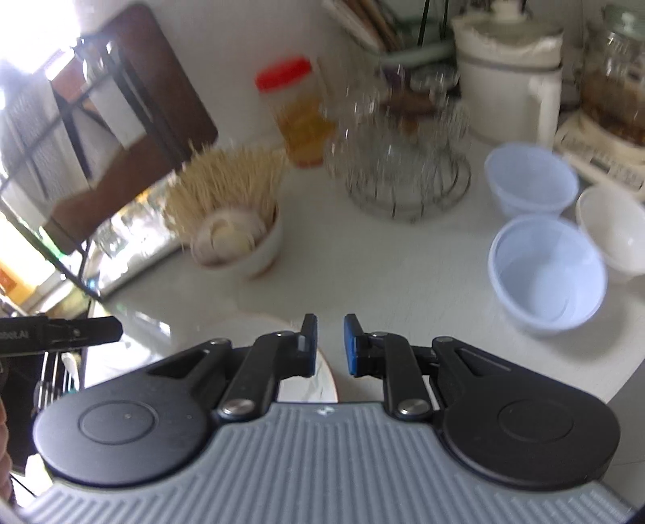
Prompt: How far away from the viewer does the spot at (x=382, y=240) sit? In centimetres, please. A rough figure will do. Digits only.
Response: 34

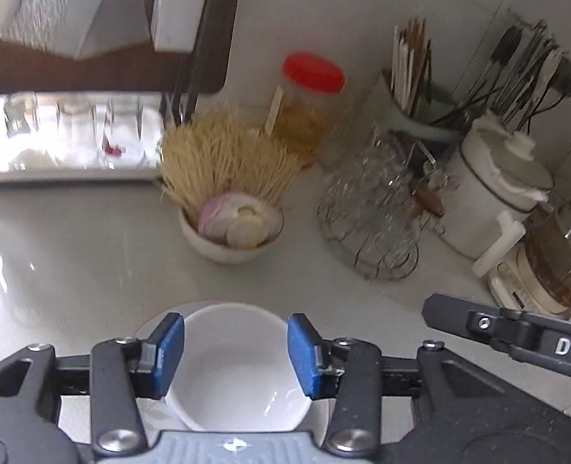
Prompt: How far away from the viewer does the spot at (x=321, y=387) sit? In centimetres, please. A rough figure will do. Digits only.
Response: 11

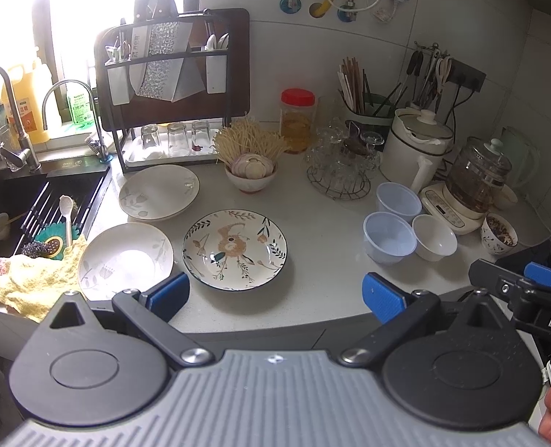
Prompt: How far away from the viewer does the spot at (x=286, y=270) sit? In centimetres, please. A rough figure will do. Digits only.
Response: 49

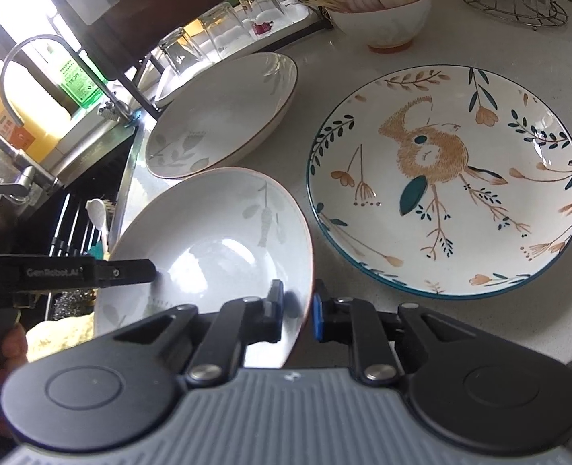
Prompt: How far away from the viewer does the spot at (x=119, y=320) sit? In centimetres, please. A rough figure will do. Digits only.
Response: 18

